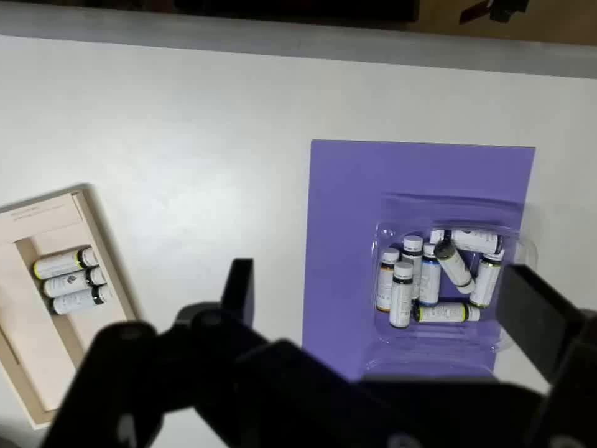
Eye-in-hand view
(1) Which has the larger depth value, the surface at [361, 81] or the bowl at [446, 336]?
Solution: The bowl at [446, 336] sits farther back.
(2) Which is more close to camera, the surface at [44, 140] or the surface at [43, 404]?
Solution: Looks like the surface at [44, 140].
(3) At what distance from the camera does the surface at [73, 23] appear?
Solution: Somewhere near 490 mm.
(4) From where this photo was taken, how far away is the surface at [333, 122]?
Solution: Looks like 521 mm.
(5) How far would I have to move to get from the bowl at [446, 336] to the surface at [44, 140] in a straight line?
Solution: Just about 548 mm.
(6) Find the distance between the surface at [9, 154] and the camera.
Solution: I'd say 525 mm.
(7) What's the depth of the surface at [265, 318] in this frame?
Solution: Roughly 590 mm.
